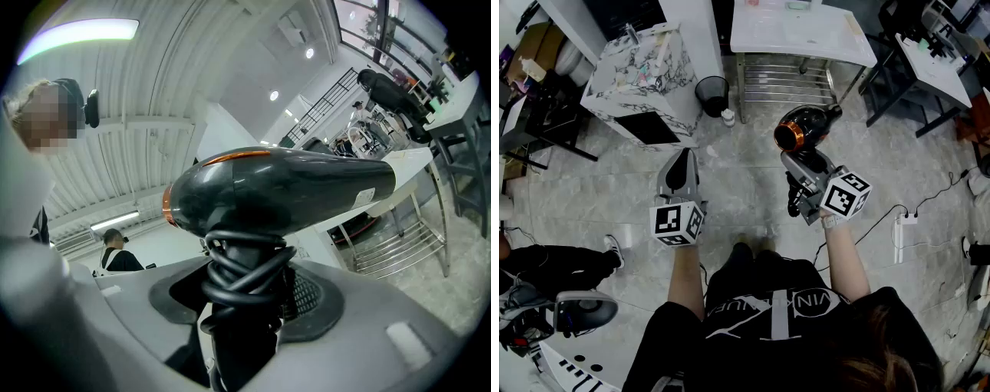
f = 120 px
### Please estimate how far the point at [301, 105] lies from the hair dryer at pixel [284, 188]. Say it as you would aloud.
six hundred seventy-nine centimetres

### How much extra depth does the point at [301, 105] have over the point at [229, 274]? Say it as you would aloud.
four hundred thirty-two centimetres

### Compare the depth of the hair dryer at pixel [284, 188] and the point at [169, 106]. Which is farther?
the point at [169, 106]

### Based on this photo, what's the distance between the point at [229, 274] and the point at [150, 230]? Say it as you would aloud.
four hundred forty-three centimetres

